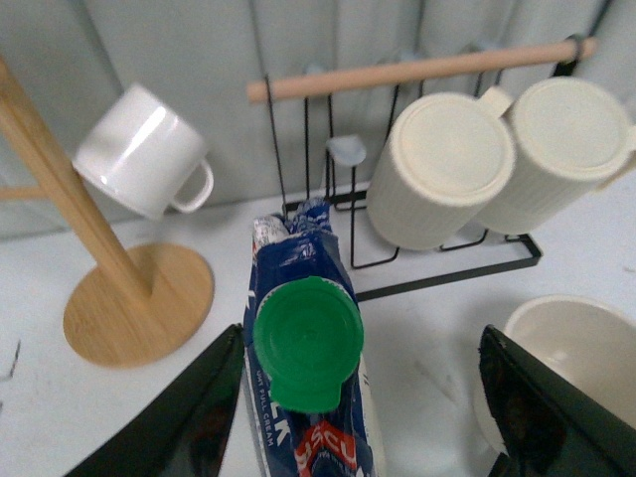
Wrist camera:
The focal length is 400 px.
is the cup at (x=142, y=151) thinner than 20 cm across
A. No
B. Yes
Answer:
B. Yes
Give me the range from the camera to the cup at (x=142, y=151).
A. 51.3 cm
B. 24.6 cm
Answer:
B. 24.6 cm
